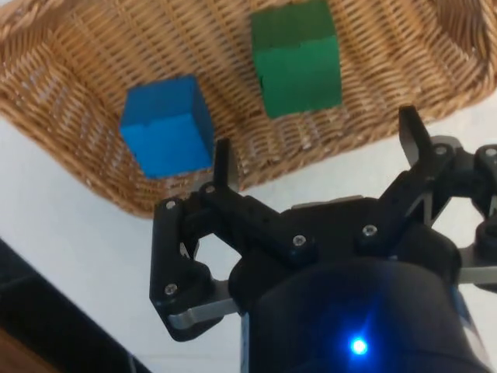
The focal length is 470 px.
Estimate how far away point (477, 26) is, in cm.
27.3
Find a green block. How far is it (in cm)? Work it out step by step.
Pixel: (296, 57)
Endpoints: (254, 66), (338, 50)
Span in the image = √((338 − 254)² + (66 − 50)²) = 86 px
True span ≈ 4.8 cm
Depth = focal length × true span / span in the image = 470 × 4.8 / 86 = 26.2 cm
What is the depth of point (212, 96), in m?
0.353
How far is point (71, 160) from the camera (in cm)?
33.5
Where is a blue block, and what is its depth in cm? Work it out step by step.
Pixel: (169, 126)
Endpoints: (155, 82), (177, 175)
Span in the image = √((177 − 155)² + (175 − 82)²) = 96 px
True span ≈ 6.6 cm
Depth = focal length × true span / span in the image = 470 × 6.6 / 96 = 32.3 cm
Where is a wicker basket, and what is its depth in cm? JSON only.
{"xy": [70, 70], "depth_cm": 33.7}
